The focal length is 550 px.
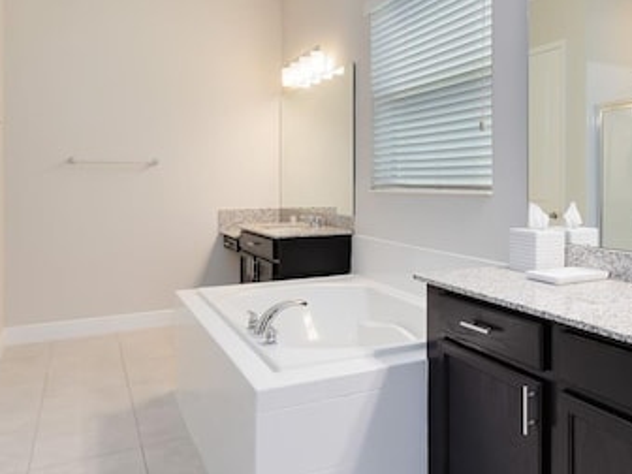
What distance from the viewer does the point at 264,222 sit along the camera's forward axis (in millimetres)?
4624

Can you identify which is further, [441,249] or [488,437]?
[441,249]

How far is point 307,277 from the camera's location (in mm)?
3426

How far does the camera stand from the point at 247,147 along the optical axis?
4557 mm

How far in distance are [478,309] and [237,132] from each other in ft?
10.9

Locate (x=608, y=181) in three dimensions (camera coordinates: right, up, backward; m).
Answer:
(0.99, 0.19, -1.74)

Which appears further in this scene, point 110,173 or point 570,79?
point 110,173

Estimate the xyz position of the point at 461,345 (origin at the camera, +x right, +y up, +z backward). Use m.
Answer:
(0.45, -0.33, -1.68)

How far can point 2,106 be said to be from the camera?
152 inches

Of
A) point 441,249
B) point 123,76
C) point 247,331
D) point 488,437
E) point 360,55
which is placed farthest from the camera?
point 123,76

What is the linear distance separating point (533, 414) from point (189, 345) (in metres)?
1.67

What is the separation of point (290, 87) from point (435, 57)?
6.41 feet

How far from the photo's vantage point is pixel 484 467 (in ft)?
5.22

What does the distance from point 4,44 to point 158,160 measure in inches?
49.0

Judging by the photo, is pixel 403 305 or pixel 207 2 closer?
pixel 403 305

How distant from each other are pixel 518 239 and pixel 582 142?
0.41 meters

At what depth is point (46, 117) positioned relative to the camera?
13.2ft

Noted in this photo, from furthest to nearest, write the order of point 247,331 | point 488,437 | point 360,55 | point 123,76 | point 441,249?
point 123,76
point 360,55
point 441,249
point 247,331
point 488,437

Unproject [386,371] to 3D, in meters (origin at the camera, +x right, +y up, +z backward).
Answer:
(0.24, -0.43, -1.80)

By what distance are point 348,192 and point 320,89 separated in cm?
86

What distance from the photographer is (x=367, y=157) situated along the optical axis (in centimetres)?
328

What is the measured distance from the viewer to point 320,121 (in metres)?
3.87

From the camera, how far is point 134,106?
13.8ft
